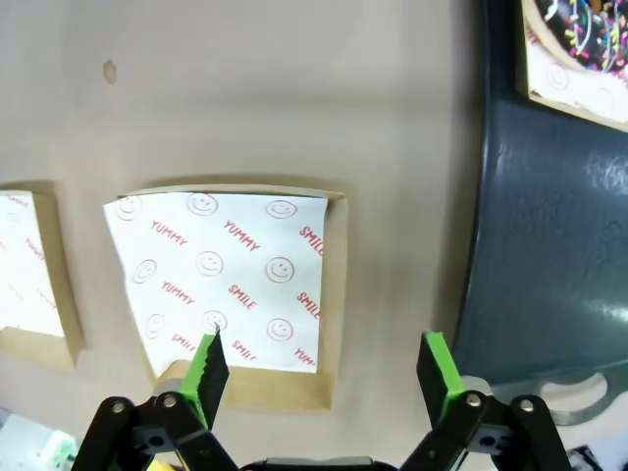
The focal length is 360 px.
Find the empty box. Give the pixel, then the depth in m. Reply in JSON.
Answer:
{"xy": [335, 294], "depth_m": 0.227}

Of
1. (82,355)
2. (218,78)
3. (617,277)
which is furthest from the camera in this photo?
(82,355)

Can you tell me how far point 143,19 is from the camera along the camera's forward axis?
0.176m

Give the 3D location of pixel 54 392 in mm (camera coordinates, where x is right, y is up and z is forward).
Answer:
(-274, -156, 279)

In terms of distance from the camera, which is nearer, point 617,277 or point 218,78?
point 218,78

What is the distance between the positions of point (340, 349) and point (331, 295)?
0.144 ft

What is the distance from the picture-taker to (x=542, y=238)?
8.06 inches

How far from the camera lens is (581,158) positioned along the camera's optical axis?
0.186 metres

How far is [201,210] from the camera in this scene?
196mm

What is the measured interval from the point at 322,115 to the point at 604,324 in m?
0.283

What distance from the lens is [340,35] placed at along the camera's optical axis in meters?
0.180

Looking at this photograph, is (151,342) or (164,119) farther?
(151,342)

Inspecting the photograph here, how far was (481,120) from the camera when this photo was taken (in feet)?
0.617

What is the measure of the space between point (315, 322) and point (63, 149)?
0.218 metres

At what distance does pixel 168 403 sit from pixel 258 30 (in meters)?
0.192

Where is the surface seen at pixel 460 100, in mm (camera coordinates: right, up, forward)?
(86, 85, 188)

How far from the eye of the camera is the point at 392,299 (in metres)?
0.227

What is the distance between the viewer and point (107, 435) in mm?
73
